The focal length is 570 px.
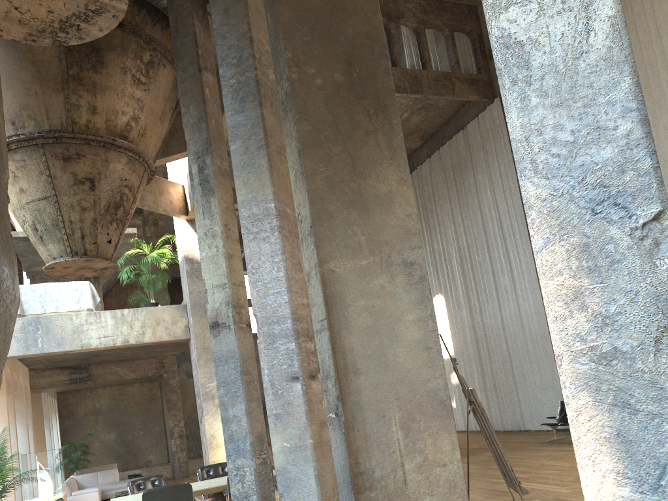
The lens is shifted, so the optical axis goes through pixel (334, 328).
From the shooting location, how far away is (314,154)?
517 cm

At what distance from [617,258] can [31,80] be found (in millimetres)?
6443

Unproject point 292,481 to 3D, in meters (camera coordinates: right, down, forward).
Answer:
(-0.28, 1.06, 3.94)

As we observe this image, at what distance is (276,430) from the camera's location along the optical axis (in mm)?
4011

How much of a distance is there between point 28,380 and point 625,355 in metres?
17.2

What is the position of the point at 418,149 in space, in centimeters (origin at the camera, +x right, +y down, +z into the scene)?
(279, -591, 1893)

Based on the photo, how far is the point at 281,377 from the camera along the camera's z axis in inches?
158

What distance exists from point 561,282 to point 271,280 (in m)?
2.82

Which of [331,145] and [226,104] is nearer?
[226,104]

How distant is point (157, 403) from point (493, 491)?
21127mm

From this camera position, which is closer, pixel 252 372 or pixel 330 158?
pixel 330 158

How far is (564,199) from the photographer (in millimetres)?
1479

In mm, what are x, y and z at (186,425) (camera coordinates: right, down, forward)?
(-6983, 4614, 27096)

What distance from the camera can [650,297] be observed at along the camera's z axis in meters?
1.39

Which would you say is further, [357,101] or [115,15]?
[357,101]

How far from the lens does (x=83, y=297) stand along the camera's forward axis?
1168 cm

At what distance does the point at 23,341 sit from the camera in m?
10.6

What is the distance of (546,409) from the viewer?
14377 mm

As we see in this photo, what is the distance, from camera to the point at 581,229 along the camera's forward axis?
1.46 metres

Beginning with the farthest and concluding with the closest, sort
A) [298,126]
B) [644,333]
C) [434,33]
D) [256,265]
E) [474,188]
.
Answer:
1. [434,33]
2. [474,188]
3. [298,126]
4. [256,265]
5. [644,333]

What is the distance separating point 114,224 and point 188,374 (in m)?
21.5

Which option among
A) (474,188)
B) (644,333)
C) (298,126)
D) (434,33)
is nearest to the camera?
(644,333)

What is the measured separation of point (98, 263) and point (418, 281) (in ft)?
12.8
